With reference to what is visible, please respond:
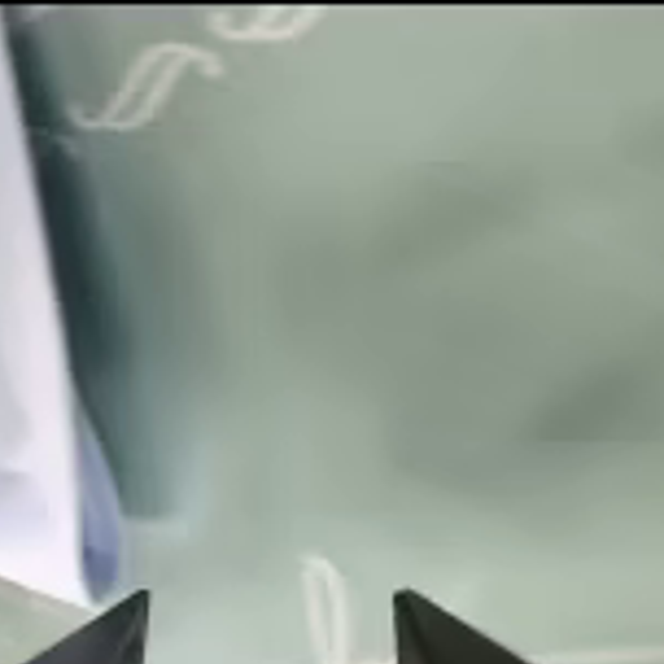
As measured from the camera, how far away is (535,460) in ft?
0.566

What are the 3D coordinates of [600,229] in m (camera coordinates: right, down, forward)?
(0.040, -0.015, 0.156)

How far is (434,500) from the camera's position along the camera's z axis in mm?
183

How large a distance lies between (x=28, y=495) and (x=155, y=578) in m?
0.036

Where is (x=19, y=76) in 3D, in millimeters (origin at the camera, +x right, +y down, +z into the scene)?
(-59, -48, 192)

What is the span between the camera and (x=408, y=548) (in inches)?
7.46

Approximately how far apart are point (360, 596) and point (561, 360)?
2.63 inches

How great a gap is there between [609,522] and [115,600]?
12.0cm

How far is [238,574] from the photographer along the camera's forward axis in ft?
0.689

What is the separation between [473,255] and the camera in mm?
165

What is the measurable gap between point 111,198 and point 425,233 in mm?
64

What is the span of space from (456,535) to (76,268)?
0.092 metres

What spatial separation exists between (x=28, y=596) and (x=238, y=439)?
0.090m

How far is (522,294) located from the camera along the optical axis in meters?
0.164

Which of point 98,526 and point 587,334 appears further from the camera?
point 98,526

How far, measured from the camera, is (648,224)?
15.3 centimetres

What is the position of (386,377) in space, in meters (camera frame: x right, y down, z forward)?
(0.010, 0.008, 0.179)

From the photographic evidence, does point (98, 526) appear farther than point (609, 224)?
Yes

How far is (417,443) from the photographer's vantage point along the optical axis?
0.181 metres

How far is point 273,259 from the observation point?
181 mm
